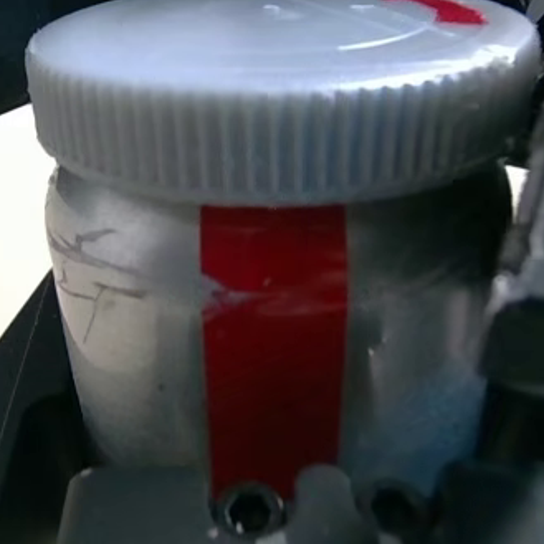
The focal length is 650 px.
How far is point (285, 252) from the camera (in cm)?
6.2
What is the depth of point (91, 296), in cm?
7.0
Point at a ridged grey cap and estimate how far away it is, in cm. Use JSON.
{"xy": [272, 91], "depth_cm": 5.5}
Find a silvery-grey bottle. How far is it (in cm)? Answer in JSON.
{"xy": [278, 205], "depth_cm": 5.9}
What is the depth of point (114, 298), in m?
0.068
